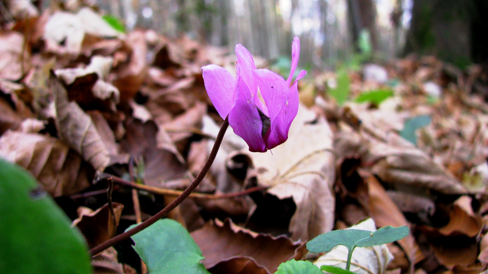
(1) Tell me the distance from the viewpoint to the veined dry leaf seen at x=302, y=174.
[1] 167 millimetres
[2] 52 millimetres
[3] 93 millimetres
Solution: 1
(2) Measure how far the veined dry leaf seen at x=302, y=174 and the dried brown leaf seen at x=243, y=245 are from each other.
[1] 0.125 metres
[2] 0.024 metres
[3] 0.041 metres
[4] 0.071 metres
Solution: 3
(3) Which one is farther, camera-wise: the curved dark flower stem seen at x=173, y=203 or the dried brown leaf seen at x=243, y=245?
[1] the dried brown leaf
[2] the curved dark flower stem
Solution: 1
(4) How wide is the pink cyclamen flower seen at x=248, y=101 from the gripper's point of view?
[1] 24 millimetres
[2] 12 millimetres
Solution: 1
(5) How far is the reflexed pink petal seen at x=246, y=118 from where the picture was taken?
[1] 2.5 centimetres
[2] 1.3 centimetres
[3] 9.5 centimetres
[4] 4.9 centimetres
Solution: 3
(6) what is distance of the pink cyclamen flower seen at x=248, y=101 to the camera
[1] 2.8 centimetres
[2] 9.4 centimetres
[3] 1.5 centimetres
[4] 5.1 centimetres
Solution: 2
